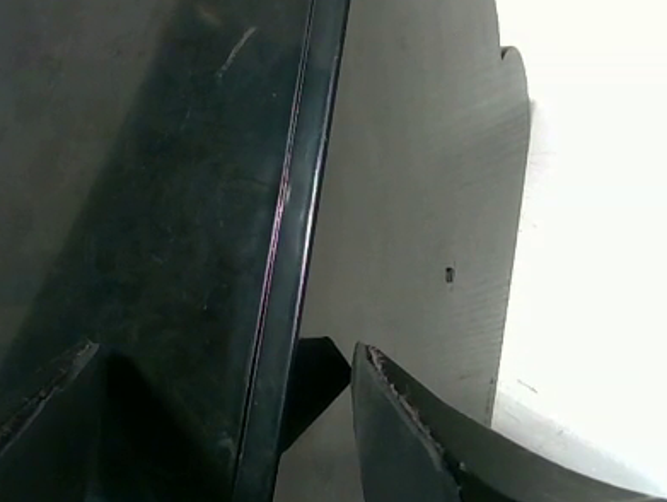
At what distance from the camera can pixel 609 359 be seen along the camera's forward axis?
0.272 m

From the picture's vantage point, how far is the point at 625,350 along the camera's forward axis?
27.0 cm

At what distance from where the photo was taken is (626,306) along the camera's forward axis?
27.3 centimetres

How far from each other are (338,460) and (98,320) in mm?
63

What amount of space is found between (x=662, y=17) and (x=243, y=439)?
0.257 meters

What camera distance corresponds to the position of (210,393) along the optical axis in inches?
5.13

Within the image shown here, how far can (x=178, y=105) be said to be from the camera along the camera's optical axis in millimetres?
149

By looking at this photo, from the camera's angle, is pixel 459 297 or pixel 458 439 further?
pixel 459 297

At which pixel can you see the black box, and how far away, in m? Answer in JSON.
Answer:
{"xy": [55, 122], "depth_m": 0.166}

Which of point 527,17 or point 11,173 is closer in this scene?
point 11,173

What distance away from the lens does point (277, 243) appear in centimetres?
13.0

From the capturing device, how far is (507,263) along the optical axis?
0.283 m

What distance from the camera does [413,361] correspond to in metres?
0.185

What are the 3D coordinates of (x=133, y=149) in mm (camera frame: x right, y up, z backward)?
(-46, 24, -152)

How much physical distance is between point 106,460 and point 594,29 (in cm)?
26.6

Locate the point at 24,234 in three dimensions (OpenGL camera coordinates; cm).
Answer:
(-7.9, 0.4, -16.3)

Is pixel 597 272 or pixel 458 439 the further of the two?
pixel 597 272

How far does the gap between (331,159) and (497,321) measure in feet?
0.540
